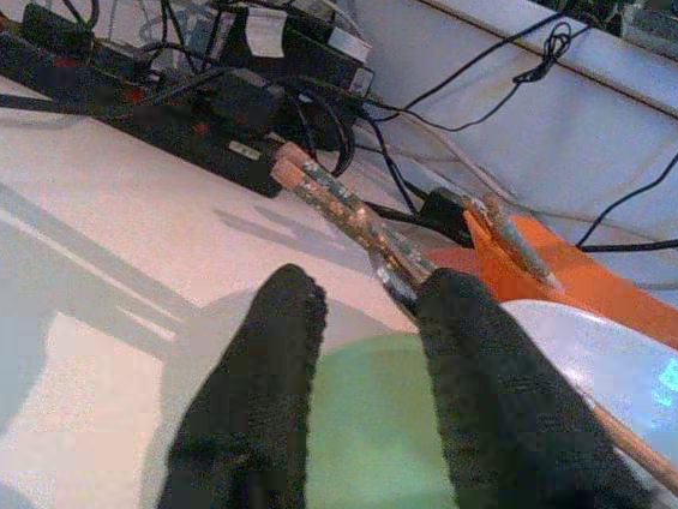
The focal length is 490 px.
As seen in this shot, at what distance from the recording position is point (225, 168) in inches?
14.60

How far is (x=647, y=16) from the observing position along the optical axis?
0.420 meters

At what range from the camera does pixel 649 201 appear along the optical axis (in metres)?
0.470

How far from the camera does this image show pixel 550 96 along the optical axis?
1.663 feet

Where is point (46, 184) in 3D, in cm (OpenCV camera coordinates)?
(-15.5, -3.7, 25.2)

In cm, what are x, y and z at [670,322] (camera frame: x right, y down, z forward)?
(25.1, 5.1, 37.1)

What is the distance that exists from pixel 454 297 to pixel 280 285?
3.3 centimetres

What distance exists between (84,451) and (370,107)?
533mm

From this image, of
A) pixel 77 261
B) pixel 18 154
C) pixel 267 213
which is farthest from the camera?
pixel 267 213

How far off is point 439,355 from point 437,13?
57.1 centimetres

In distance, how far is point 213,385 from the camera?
0.068m

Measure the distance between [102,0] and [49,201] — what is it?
352 mm

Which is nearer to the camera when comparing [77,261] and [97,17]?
[77,261]

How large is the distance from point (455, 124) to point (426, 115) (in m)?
0.038

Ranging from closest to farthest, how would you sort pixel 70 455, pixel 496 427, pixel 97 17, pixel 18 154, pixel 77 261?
pixel 496 427 < pixel 70 455 < pixel 77 261 < pixel 18 154 < pixel 97 17

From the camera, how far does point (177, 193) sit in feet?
1.023

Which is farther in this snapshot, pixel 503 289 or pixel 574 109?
pixel 574 109

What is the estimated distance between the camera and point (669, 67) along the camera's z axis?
1.460 feet

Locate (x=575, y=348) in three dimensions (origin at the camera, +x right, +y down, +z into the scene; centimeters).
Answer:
(11.0, 4.4, 22.7)

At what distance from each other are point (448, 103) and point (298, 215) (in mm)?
286

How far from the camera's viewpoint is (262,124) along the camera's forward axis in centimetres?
36.9

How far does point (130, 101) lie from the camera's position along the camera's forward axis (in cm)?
36.4

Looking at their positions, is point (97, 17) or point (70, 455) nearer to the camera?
point (70, 455)
